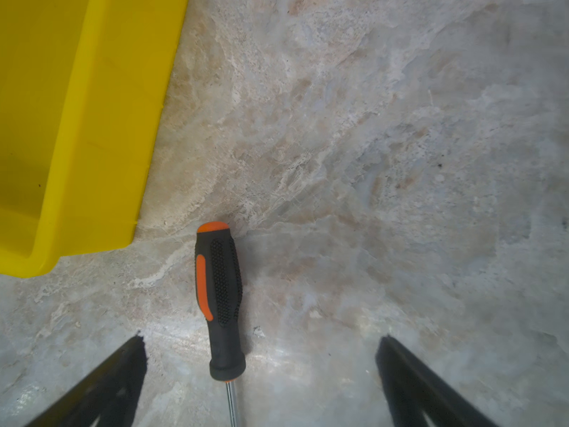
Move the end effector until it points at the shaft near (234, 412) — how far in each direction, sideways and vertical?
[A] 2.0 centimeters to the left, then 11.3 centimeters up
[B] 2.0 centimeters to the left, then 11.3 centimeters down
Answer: [B] 2.0 centimeters to the left, then 11.3 centimeters down
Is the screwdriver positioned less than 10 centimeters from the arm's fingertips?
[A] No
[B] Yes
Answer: [B] Yes
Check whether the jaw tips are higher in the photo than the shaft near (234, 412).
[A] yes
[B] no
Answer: [A] yes
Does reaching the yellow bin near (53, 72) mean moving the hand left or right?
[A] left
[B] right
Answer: [A] left
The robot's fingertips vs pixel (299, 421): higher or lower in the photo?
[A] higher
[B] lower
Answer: [A] higher
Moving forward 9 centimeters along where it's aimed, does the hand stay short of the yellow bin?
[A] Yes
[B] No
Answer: [A] Yes
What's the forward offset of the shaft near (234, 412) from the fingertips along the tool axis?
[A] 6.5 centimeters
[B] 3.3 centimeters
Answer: [B] 3.3 centimeters
